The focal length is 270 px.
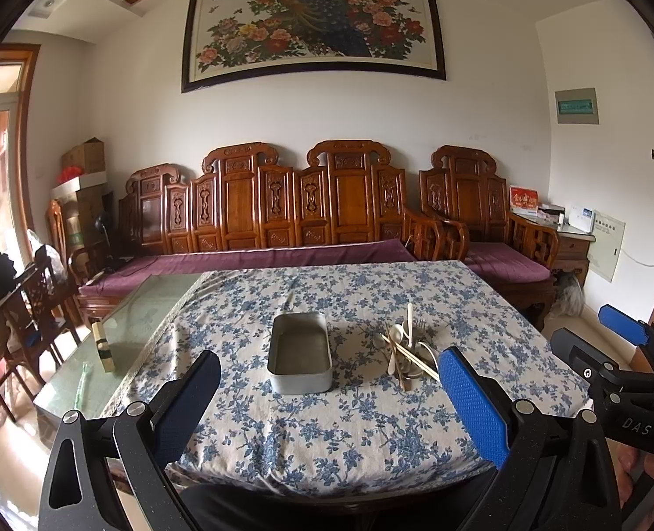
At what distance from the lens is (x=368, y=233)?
1.674 metres

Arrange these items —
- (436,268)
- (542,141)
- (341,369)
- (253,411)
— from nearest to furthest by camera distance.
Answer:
(253,411) → (341,369) → (436,268) → (542,141)

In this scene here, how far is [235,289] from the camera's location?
2.924 ft

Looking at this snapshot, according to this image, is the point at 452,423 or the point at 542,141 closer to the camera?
the point at 452,423

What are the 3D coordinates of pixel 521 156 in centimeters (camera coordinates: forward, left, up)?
(157.2, -150.1, 86.3)

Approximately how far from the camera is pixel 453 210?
1637mm

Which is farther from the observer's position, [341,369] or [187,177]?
[187,177]

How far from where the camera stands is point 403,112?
1524 mm

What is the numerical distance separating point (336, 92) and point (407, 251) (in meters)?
1.106

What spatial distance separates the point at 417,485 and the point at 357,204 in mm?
1518

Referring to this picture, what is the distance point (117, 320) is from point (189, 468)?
64.2 centimetres

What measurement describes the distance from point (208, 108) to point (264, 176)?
26.29 inches

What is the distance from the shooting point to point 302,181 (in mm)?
1629

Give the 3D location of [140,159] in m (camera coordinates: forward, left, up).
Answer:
(1.573, 1.413, 0.815)

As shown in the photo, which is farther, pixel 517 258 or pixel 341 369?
pixel 517 258

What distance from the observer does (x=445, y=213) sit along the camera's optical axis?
1.644m

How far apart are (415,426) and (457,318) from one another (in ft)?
1.259

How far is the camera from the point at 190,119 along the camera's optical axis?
1.503m

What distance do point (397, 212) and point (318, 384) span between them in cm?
139.3

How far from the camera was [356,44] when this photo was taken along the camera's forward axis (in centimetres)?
133.2

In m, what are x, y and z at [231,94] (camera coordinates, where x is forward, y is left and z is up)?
(1.463, 0.635, 1.150)

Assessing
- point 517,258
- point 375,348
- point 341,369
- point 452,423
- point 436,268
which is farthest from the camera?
point 517,258

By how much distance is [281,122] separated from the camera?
61.05 inches
